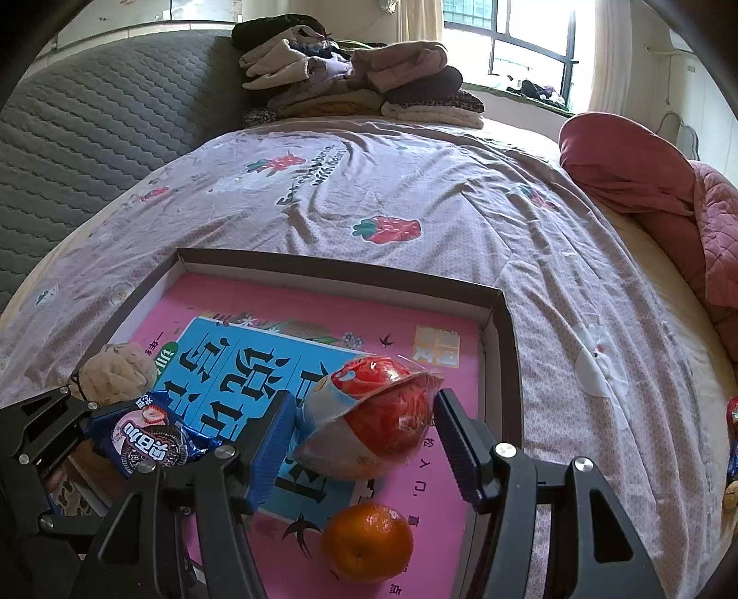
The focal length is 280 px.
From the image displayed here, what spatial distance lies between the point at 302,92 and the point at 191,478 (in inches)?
48.59

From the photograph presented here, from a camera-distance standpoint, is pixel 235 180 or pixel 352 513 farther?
pixel 235 180

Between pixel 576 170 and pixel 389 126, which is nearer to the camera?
pixel 576 170

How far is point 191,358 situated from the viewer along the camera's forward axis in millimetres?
180

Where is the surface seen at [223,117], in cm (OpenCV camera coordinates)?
(-56.4, -81.2, 79.7)

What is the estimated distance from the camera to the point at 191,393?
0.160 meters

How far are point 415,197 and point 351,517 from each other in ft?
1.143

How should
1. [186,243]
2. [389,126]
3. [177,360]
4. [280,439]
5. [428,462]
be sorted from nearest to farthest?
[280,439], [428,462], [177,360], [186,243], [389,126]

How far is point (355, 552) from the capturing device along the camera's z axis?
0.268ft

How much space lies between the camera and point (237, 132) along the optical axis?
693mm

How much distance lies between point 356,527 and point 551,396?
151mm

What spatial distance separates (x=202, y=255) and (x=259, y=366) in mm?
138

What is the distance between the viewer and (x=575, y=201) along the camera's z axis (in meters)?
0.346

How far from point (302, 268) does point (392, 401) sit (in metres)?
0.151

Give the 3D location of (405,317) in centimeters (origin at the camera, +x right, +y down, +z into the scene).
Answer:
(2.8, -0.4, 20.4)

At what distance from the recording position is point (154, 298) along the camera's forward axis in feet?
0.704

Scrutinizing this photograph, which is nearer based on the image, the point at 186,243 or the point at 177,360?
the point at 177,360

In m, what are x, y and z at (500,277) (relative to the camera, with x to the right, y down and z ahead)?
(0.124, -0.042, 0.239)

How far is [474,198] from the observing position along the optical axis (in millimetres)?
338

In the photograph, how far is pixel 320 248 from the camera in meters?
0.270

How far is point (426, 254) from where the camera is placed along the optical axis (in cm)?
26.4

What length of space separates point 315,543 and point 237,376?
114mm

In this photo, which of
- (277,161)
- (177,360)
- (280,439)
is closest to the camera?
(280,439)
